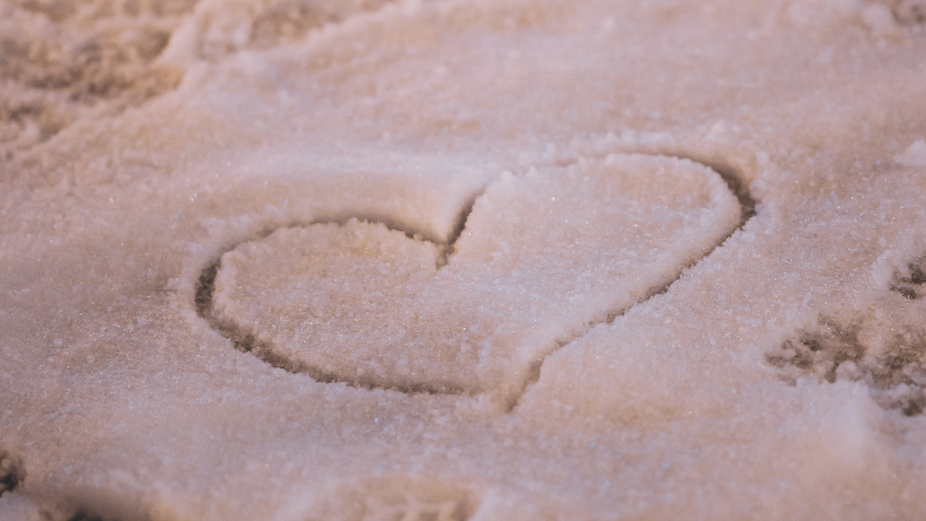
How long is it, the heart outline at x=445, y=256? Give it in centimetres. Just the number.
34.3
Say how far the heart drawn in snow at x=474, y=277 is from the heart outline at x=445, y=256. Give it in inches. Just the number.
1.1
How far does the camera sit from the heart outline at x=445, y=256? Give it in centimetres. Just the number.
125.3
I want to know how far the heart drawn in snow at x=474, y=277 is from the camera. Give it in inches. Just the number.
48.6
